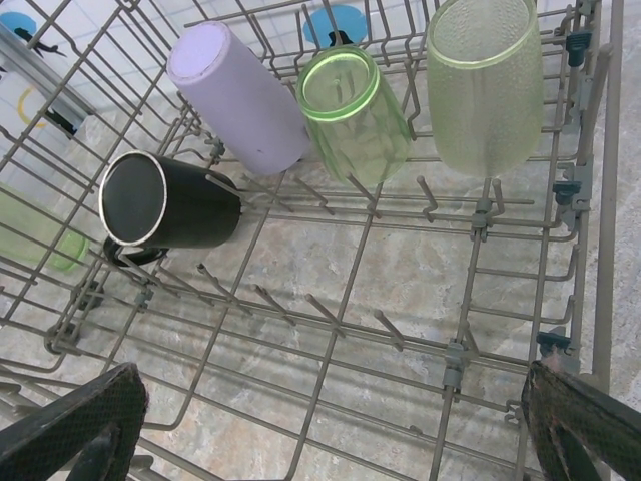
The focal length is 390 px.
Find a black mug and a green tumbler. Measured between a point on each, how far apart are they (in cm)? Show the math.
Black mug: pixel (158, 202), depth ≈ 30.9 cm
Green tumbler: pixel (357, 125), depth ≈ 28.7 cm
Offset in the image plane ≈ 16.4 cm
Depth offset = 30.9 − 28.7 = 2.2 cm
Straight-line distance = √(offset in the image plane² + depth offset²) = √(16.4² + 2.2²) = 16.5 cm
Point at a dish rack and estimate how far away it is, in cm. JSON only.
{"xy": [406, 340], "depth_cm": 28.6}
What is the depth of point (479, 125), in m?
0.250
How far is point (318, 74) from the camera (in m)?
0.297
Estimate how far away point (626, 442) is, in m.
0.062
